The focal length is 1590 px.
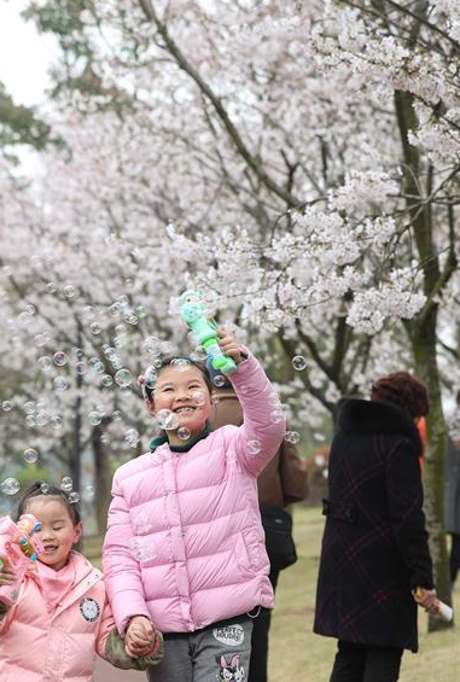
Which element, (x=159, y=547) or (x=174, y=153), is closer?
(x=159, y=547)

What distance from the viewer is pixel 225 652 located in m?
5.45

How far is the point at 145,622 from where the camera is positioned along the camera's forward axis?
5.29 meters

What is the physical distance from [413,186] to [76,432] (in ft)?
48.5

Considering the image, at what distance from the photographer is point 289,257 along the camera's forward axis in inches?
382

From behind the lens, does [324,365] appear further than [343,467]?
Yes

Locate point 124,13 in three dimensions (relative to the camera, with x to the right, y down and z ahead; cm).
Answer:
(-122, -378, 1847)

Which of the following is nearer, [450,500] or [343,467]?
[343,467]

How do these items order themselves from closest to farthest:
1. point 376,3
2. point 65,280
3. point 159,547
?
point 159,547
point 376,3
point 65,280

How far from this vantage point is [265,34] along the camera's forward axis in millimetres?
15500

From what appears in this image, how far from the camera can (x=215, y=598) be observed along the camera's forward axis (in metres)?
5.45

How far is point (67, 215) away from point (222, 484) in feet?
68.2

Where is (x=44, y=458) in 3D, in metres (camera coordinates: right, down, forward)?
(-4.32, 2.72, 36.72)

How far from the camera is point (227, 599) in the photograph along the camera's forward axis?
17.9 feet

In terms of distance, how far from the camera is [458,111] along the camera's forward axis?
867 cm

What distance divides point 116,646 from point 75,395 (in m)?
20.4

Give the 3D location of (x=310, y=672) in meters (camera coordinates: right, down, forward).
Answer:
(0.60, 2.46, 11.68)

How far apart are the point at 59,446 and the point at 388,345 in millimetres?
16861

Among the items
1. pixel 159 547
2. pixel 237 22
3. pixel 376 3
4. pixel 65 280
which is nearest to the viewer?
pixel 159 547

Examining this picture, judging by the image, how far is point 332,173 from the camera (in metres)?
17.3

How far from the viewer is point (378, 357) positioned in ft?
62.8

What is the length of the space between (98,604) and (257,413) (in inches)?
34.3

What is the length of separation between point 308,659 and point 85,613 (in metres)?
7.17
